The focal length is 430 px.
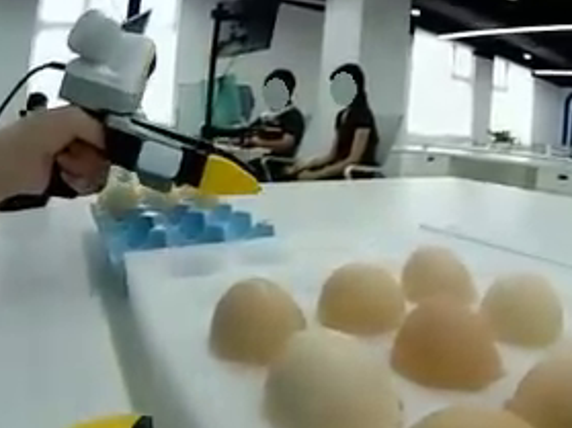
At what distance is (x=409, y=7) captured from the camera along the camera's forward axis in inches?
175.54

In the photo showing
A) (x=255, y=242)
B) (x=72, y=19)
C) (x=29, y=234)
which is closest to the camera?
(x=255, y=242)

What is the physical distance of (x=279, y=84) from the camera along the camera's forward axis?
2933 mm

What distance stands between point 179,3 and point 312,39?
1.739 m

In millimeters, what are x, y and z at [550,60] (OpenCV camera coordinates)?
(3776, -2349, 5232)

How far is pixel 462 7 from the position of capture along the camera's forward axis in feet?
15.438

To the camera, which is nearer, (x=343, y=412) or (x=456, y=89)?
(x=343, y=412)

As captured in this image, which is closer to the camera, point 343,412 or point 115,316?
point 343,412

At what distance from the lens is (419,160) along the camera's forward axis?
338.7 centimetres

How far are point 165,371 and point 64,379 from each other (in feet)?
0.255

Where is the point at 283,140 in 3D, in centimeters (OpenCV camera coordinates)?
(-2.1, -46.5, 273.3)

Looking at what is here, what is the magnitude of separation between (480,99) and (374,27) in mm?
2227

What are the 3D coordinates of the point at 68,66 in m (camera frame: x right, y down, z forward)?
(-0.178, -0.113, 0.299)

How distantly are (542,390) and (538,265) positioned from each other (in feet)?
1.049

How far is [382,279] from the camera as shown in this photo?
0.621 feet

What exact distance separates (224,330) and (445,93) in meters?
6.017

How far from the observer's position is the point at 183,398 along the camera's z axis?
0.137 m

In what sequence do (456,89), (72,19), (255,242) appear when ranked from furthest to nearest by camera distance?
(456,89)
(72,19)
(255,242)

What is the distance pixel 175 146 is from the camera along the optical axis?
32.5 cm

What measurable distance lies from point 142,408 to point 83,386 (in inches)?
1.50

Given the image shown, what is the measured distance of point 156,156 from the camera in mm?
317

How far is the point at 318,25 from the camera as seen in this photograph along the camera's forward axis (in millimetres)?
5123

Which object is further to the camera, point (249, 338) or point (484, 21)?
point (484, 21)
